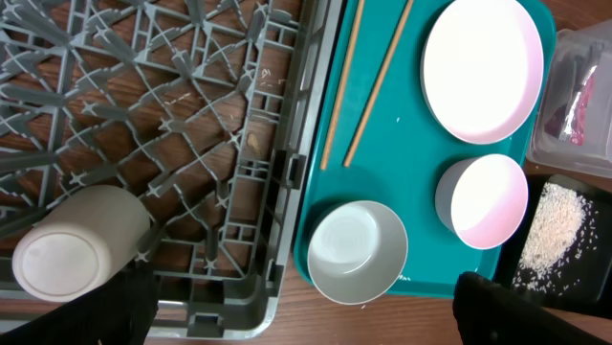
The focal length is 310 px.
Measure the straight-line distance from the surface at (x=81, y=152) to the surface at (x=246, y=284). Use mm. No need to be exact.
About 206 millimeters.
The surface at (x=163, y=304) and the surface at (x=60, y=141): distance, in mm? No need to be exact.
About 177 millimeters.
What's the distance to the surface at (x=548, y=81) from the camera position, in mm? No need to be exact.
About 433 millimeters.
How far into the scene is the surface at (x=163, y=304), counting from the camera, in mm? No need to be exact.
About 274 millimeters.
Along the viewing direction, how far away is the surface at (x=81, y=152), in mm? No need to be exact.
About 291 millimeters.
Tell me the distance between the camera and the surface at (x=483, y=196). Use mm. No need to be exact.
About 420 millimeters.
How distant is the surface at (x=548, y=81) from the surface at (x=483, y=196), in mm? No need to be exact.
About 189 millimeters.
